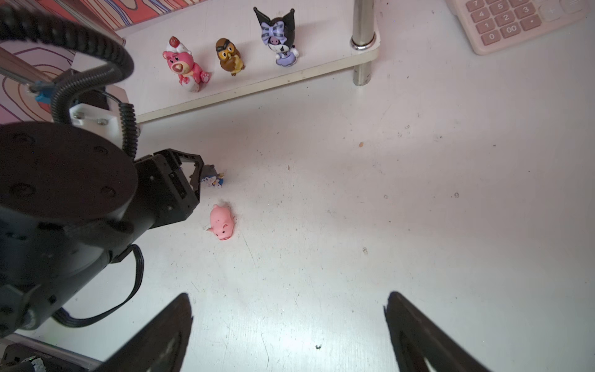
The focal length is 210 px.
gripper aperture needed for the pink pig at (222, 220)?
Options: 1.0 centimeters | 3.5 centimeters | 1.8 centimeters | 6.8 centimeters
-> 3.5 centimeters
What is the true 3D distance from the pink pig at (222, 220) to the brown figurine at (230, 57)?
Options: 21.8 centimeters | 32.1 centimeters
-> 21.8 centimeters
